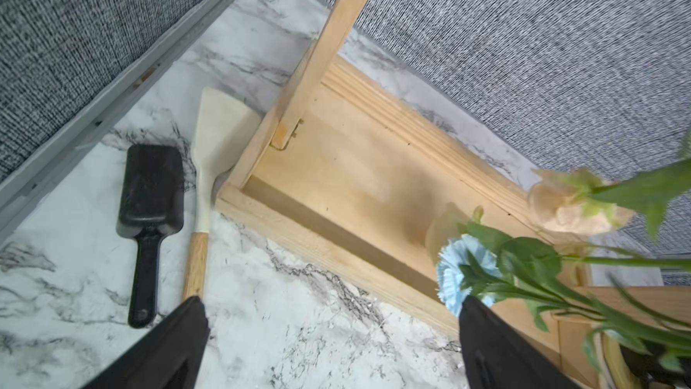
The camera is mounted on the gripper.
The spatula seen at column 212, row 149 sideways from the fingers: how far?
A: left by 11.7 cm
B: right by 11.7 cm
A
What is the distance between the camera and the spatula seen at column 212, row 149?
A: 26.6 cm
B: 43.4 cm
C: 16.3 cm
A
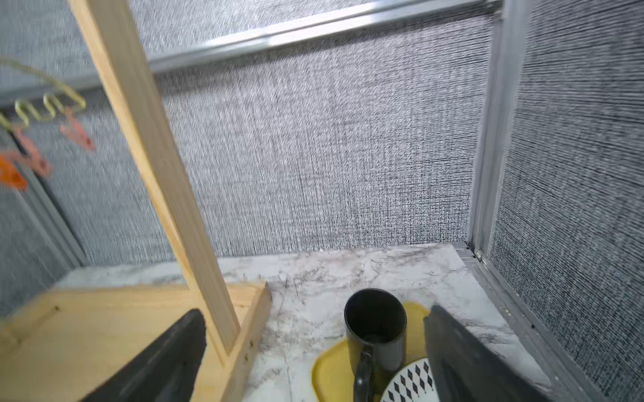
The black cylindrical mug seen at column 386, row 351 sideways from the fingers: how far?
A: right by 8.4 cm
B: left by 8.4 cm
A
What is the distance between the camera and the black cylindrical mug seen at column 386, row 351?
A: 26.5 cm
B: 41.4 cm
A
